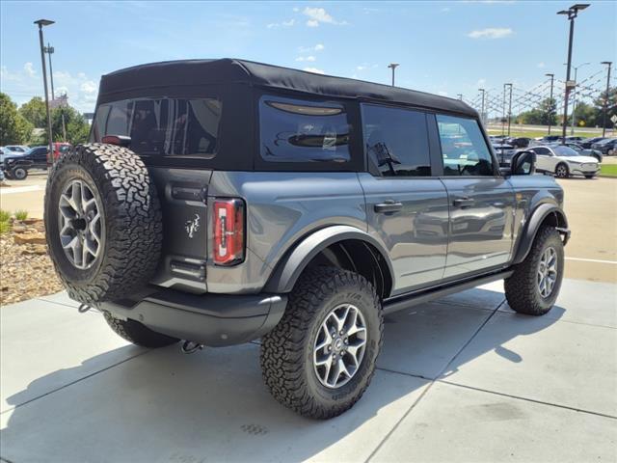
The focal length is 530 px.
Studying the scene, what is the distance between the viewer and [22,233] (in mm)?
7773

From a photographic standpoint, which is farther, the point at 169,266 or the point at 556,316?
the point at 556,316

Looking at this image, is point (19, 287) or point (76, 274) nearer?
point (76, 274)

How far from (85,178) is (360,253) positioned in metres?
1.70

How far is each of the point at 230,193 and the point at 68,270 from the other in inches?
41.5

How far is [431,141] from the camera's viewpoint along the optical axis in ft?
13.0

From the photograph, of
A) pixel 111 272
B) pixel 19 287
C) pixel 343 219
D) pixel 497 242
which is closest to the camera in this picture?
pixel 111 272

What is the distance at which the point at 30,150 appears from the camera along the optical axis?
1140 inches

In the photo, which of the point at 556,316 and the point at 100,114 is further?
the point at 556,316

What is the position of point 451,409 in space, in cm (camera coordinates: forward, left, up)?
(327, -88, -109)

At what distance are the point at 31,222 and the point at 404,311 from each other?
682 centimetres

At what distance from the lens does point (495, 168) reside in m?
4.58

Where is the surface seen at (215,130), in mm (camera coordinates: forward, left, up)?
(2832, 493, 534)

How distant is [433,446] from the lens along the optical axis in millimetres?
2871

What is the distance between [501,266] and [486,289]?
59.9 inches

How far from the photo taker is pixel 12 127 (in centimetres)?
4616

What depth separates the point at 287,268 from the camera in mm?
2775

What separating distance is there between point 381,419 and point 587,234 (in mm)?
8182

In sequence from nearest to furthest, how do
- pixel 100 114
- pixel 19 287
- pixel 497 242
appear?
pixel 100 114 → pixel 497 242 → pixel 19 287

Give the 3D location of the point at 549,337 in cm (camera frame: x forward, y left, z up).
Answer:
(455, -206, -90)

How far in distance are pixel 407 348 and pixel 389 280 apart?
96 centimetres

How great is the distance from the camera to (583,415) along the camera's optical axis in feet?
10.5

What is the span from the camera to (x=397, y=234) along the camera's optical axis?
3480mm
